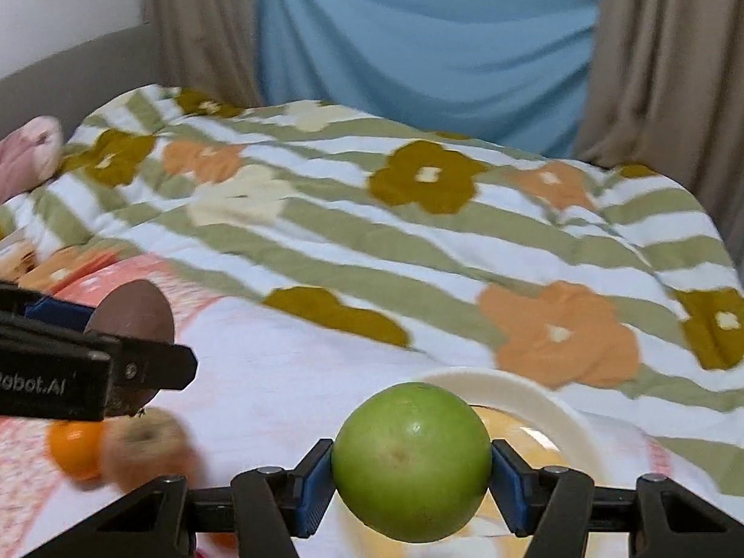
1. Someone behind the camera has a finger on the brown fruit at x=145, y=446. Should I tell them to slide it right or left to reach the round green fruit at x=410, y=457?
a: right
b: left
a
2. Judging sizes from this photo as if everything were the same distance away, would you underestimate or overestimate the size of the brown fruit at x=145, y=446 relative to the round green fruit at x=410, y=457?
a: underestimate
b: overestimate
a
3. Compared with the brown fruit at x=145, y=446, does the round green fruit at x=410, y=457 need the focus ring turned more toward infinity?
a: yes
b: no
b
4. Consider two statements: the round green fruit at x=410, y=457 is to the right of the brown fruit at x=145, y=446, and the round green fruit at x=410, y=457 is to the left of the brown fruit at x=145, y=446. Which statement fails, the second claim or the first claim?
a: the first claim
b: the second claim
b
